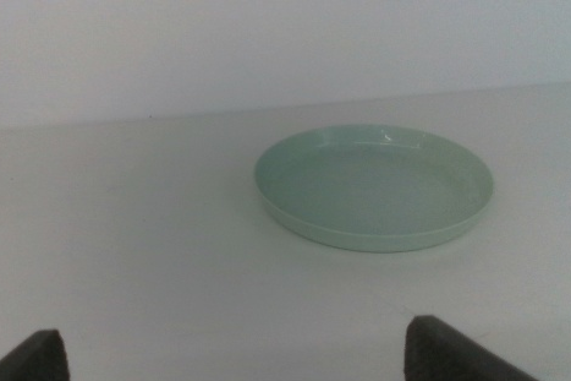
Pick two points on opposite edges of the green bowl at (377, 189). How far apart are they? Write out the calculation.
Physical size: about 18.3 cm
Opposite edges: (258, 188), (492, 188)
Apparent size = 492 - 258 = 234 px
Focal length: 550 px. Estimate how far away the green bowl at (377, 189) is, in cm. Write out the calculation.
Depth = focal length * physical size / apparent size = 550 * 18.3 / 234 = 43.0 cm
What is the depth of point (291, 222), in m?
0.413
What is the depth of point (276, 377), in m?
0.302
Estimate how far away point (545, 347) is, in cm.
30.5
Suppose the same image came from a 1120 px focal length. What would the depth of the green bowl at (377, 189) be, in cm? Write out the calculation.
Depth = focal length * physical size / apparent size = 1120 * 18.3 / 234 = 87.6 cm
